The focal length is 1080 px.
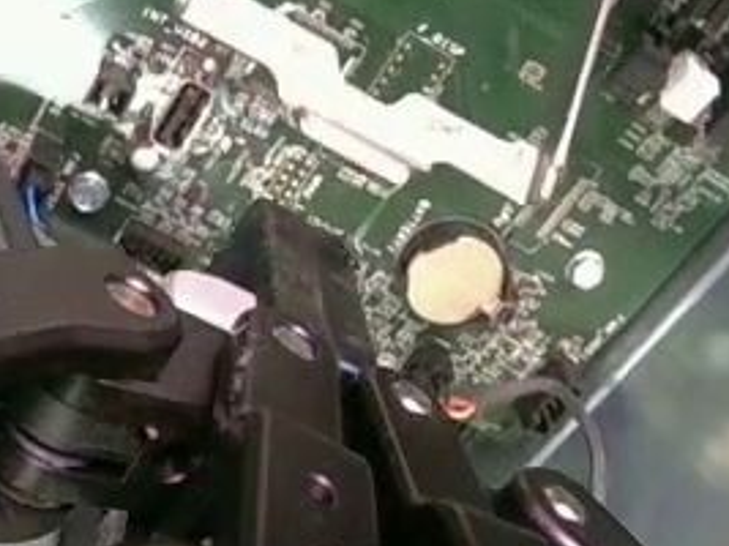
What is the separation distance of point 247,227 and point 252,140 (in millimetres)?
55

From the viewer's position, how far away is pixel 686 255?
23.3 cm

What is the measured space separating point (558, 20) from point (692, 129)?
0.118 ft

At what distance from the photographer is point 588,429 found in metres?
0.221

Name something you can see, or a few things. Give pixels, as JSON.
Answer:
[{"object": "silver hinged retaining plate", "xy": [378, 116]}]

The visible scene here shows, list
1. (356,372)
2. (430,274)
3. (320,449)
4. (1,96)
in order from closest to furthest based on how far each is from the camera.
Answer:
(320,449), (356,372), (1,96), (430,274)

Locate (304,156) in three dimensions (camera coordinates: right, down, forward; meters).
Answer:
(-0.012, -0.022, 0.212)

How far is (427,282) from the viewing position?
0.221 meters

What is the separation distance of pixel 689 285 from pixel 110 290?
151 millimetres

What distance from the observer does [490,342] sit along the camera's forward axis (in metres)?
0.238

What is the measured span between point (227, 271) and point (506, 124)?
0.080m

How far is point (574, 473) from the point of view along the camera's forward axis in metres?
0.236

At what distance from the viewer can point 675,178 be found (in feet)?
0.735

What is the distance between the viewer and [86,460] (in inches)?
4.21

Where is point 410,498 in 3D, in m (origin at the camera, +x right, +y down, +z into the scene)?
(0.004, 0.022, 0.108)

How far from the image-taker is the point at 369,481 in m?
0.099

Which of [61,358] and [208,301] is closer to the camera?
[61,358]

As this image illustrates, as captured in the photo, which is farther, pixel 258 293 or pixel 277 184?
pixel 277 184
